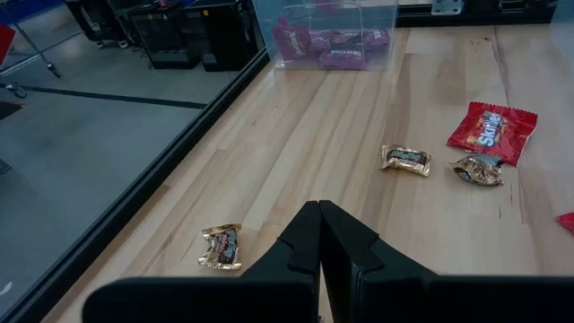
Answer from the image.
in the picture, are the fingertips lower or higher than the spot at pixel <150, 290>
higher
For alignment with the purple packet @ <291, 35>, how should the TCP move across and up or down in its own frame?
left by 7 mm, then up by 93 mm
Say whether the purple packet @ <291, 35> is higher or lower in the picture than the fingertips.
higher
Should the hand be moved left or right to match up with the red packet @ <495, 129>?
right
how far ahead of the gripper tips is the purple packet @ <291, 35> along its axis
436 mm
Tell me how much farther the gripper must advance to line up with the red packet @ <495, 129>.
220 mm
